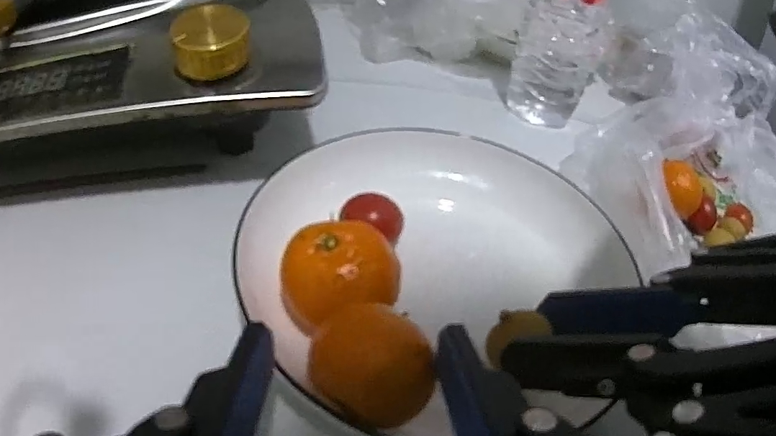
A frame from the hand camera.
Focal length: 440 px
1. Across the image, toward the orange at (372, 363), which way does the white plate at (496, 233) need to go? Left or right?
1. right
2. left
2
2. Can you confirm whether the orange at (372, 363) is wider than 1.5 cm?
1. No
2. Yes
2
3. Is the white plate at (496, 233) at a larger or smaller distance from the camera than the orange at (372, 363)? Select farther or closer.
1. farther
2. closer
1
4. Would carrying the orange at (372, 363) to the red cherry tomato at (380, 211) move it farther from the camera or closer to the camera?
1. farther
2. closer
1
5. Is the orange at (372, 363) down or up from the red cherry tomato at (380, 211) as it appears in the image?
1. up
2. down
2
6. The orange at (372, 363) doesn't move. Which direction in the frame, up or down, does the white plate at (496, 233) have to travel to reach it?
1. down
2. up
1
